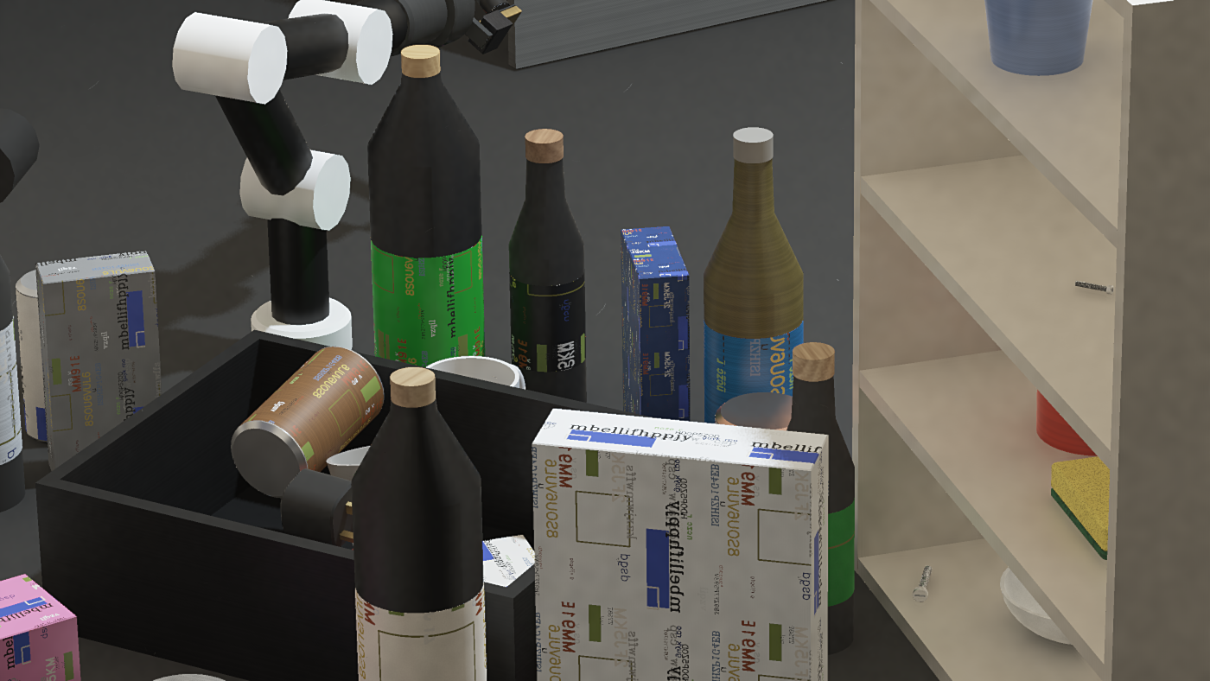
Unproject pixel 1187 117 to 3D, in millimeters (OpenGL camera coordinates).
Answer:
(362, 138, -3129)

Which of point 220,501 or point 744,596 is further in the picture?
point 220,501

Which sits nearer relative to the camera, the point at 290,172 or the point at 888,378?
the point at 888,378

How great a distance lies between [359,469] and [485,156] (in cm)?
115.9

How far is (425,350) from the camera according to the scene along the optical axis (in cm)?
397.5

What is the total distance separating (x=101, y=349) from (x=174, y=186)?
0.60 meters

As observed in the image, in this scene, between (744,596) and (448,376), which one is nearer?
(744,596)

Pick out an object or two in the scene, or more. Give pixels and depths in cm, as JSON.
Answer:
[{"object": "plug", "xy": [318, 508], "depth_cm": 363.2}, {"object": "can", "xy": [308, 419], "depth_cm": 372.2}]

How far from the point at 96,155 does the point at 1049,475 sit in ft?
4.23

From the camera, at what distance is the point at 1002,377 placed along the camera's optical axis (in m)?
3.70

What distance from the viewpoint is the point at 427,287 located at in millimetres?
3952

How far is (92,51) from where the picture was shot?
4779mm

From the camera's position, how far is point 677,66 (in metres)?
4.72

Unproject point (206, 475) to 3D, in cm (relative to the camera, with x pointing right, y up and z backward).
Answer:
(-30.6, -10.4, -385.9)

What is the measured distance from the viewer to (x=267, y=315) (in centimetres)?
413.8

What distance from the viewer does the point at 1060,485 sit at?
3493mm

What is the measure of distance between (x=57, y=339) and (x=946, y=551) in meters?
0.70

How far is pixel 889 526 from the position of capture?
148.49 inches
